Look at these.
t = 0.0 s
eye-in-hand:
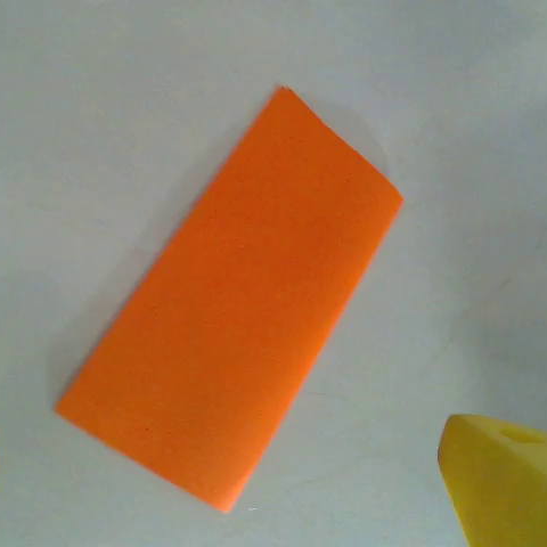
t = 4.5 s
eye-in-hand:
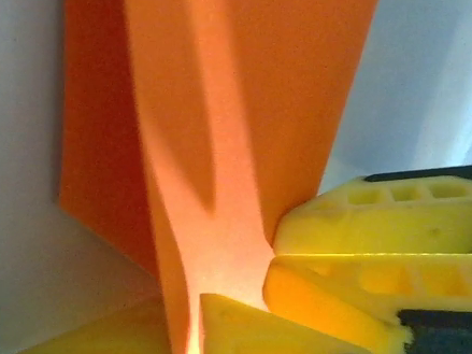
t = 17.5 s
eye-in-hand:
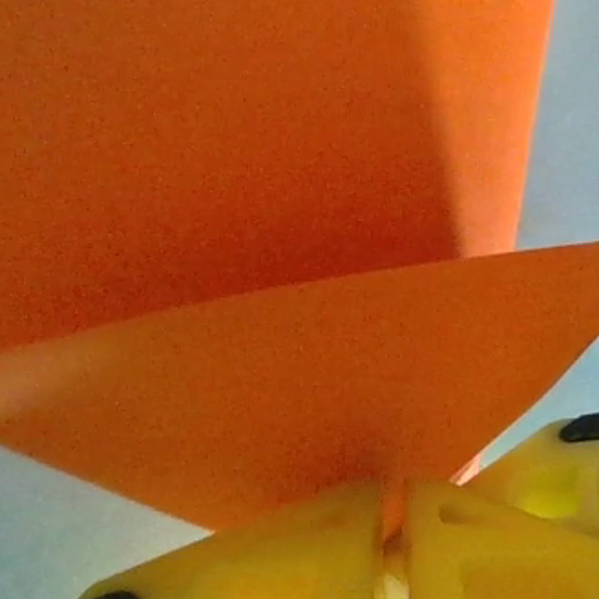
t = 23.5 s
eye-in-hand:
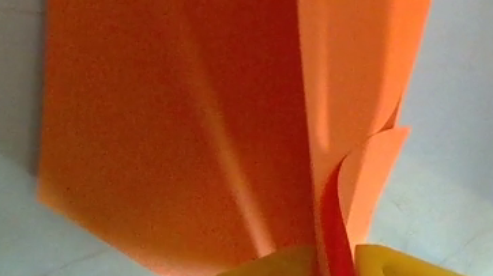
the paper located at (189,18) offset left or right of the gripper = left by 24 mm
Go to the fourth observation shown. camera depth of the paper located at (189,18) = 89 mm
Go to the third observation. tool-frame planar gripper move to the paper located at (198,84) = left by 20 mm; up by 55 mm
